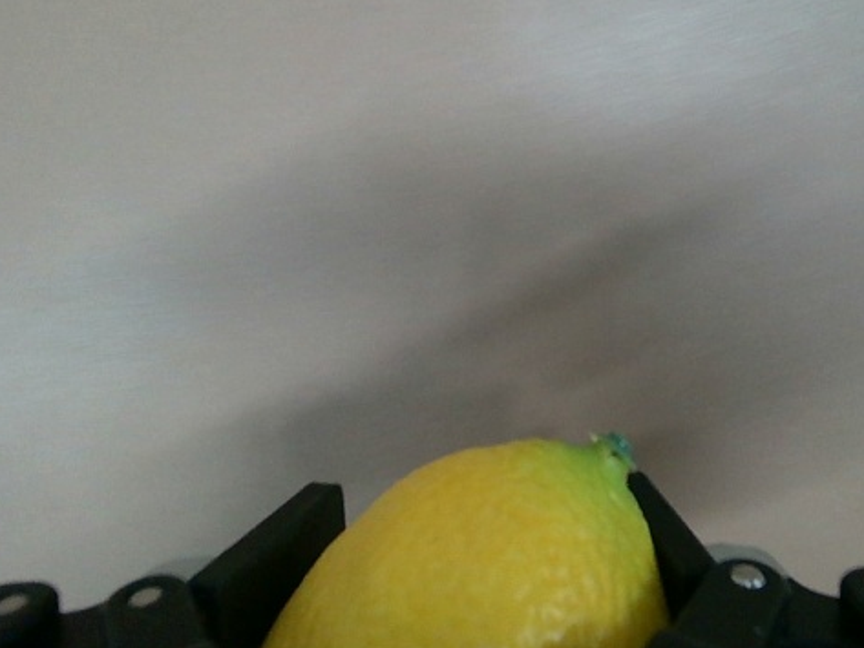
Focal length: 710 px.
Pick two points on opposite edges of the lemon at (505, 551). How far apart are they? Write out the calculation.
Real span ≈ 5.4 cm
Endpoints: (324, 551), (653, 551)
Span in the image = 653 - 324 = 329 px
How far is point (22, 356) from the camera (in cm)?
20.4
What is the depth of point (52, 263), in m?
0.199
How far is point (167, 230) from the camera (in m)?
0.195
